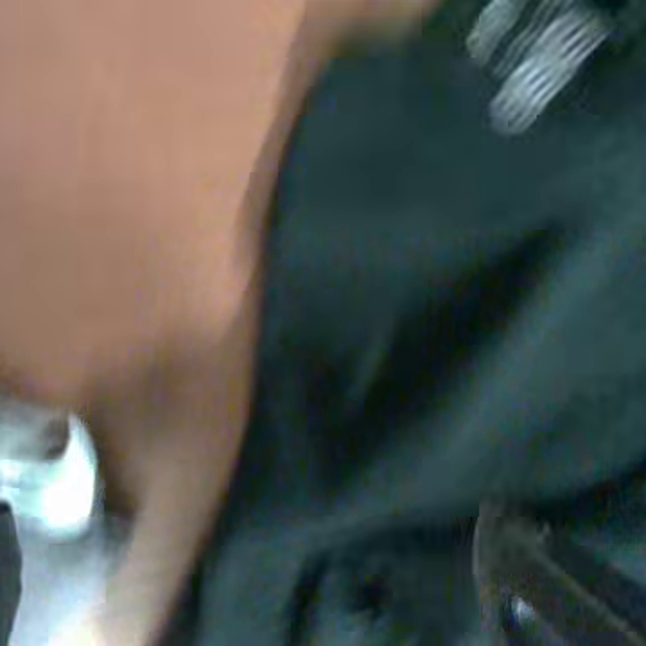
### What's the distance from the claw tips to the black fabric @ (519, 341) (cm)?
The gap is 17.7 cm.

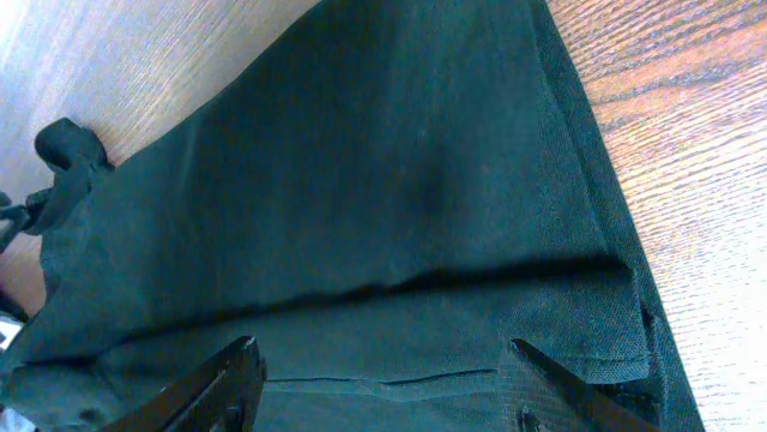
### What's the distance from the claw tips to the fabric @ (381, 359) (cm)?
The gap is 12.3 cm.

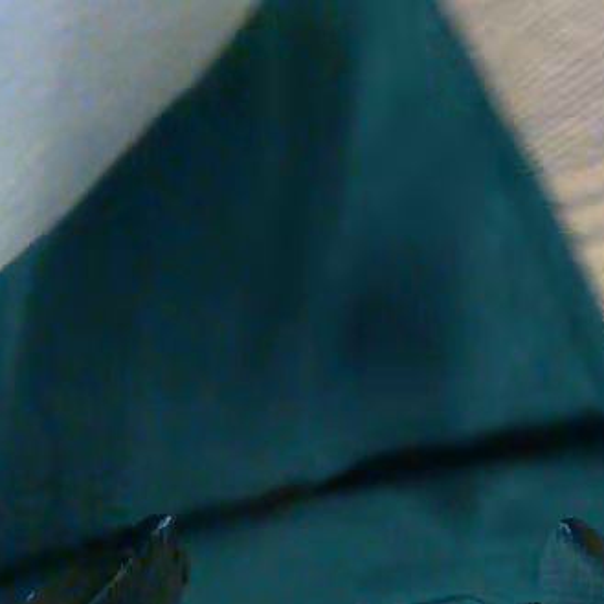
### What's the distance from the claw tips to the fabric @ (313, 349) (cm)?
The gap is 12.9 cm.

